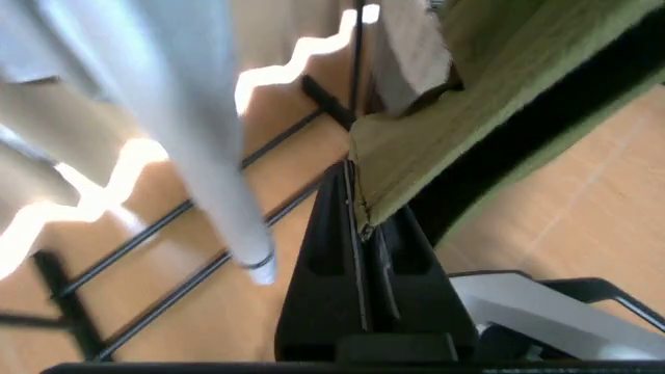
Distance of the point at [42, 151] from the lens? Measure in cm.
About 56.8 cm

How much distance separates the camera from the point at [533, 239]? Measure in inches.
About 30.6 in

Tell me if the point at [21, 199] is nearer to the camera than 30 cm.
No

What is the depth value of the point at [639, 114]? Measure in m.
About 0.923 m

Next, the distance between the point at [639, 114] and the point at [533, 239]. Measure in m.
About 0.523 m

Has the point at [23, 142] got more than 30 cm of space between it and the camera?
Yes

